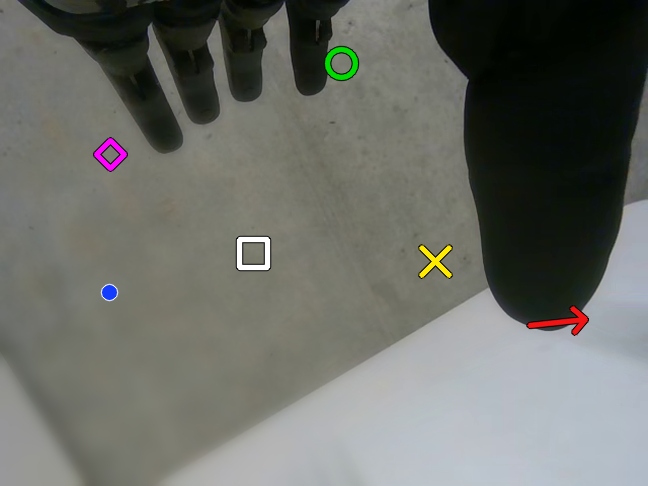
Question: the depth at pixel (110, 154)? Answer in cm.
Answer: 63.4 cm

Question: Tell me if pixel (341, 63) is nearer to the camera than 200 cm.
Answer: Yes

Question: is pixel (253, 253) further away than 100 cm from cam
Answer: No

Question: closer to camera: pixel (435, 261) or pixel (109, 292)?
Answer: Pixel (109, 292)

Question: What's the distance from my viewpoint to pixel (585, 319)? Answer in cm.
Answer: 55.1 cm

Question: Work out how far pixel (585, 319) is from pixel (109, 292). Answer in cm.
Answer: 72.2 cm

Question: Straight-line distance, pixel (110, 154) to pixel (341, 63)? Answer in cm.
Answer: 42.6 cm

